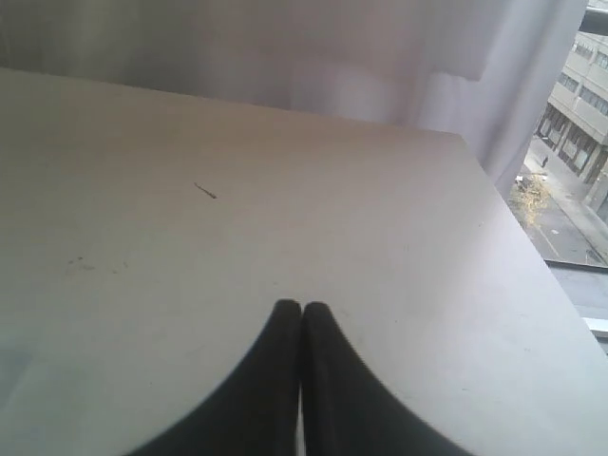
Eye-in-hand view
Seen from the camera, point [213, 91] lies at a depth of 74.0 centimeters.
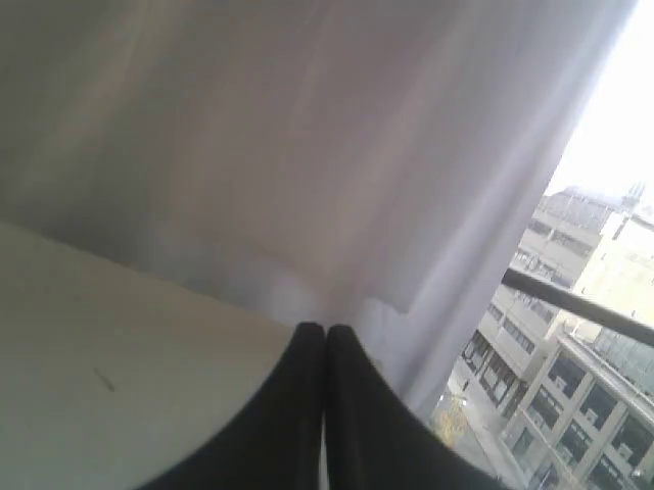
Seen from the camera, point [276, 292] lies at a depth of 79.0 centimeters.
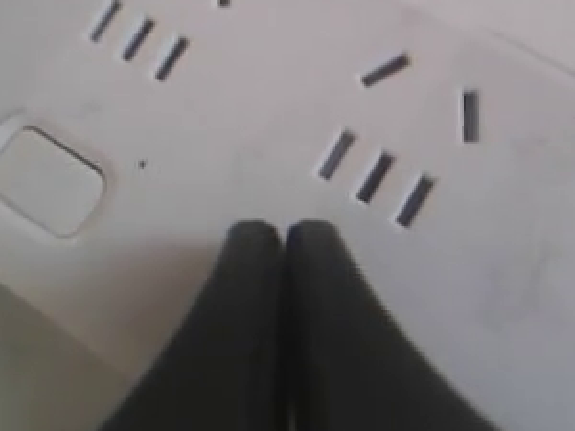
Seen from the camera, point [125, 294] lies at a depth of 11.9 centimeters.
